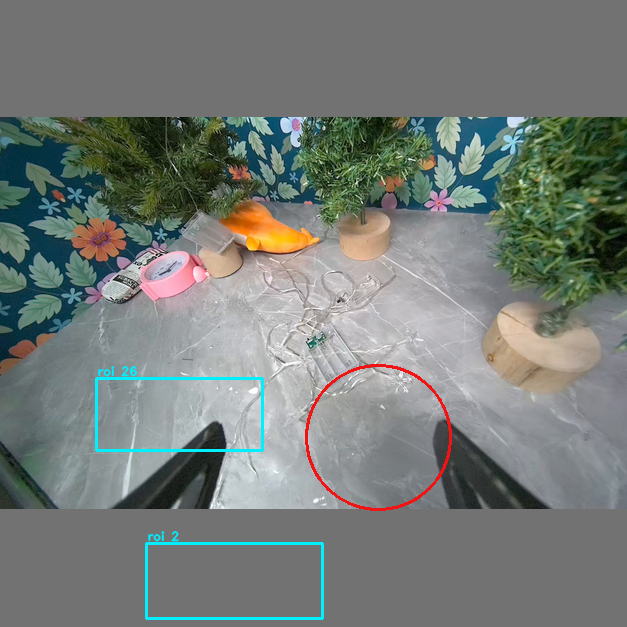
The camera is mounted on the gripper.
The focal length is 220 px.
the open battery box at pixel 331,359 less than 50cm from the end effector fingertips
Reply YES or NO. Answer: YES
